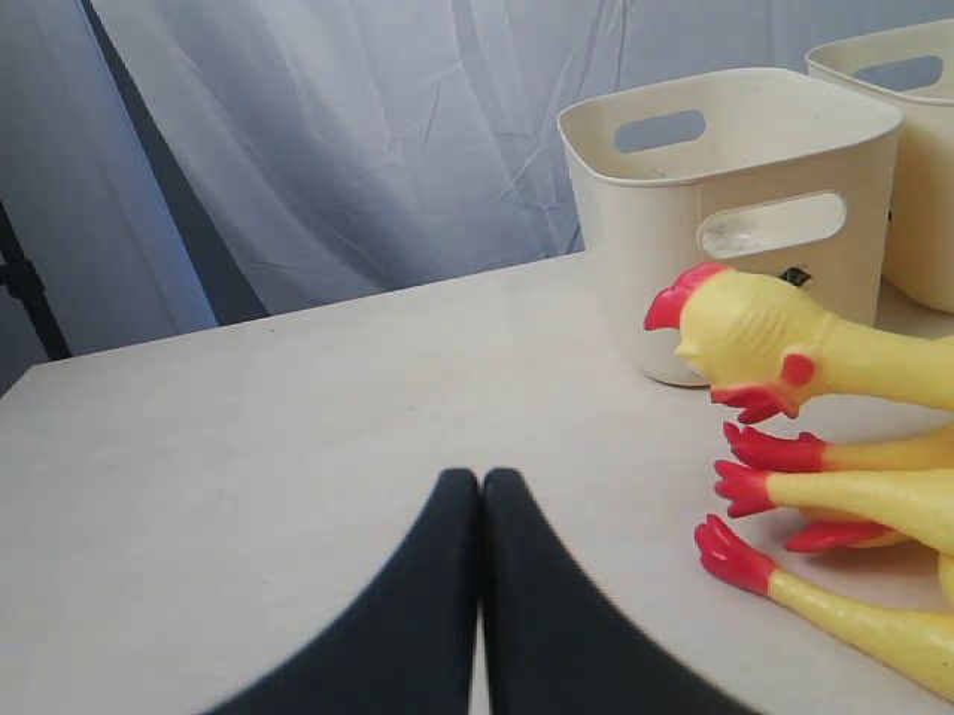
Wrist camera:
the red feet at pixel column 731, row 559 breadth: 2.0 cm
